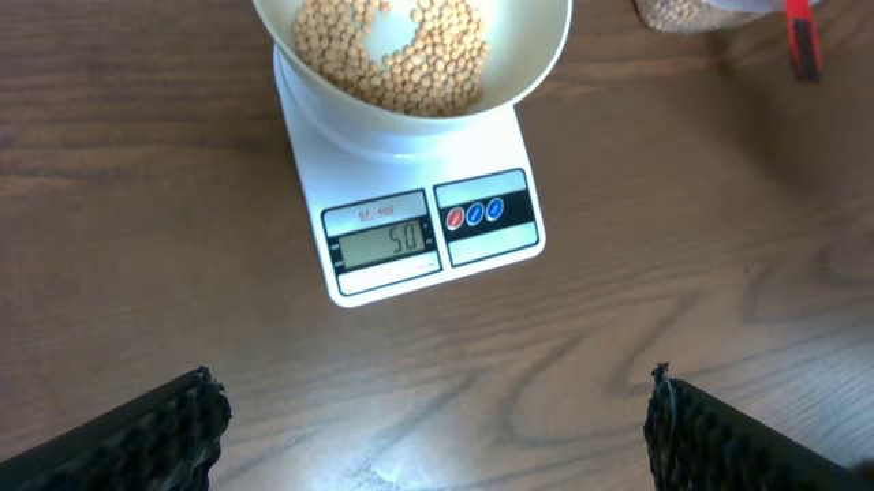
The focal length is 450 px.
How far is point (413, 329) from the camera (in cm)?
29.4
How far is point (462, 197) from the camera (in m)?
0.29
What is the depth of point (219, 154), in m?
0.28
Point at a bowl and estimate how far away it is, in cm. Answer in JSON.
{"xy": [526, 22], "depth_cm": 25.9}
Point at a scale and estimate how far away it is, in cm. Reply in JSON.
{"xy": [424, 205], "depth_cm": 28.6}
